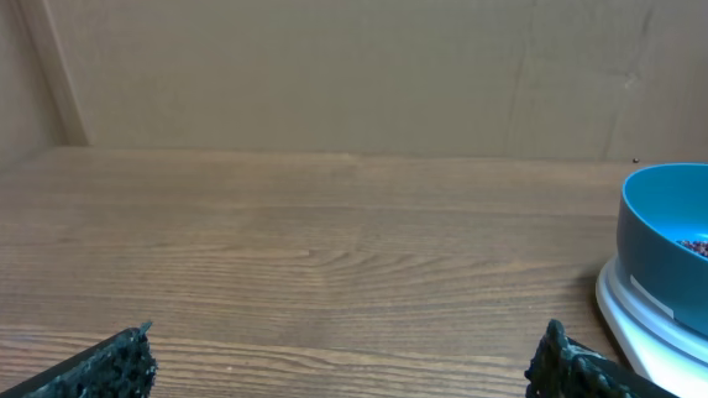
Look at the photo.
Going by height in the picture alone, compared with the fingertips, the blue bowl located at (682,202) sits higher.
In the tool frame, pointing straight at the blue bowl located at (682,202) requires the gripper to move down.
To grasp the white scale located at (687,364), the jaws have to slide right.
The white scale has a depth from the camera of 26cm.
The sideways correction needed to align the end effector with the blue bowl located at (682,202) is 28cm to the right.
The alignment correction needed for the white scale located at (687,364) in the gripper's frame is 22cm to the right and 13cm down.
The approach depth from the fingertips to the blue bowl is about 23cm.
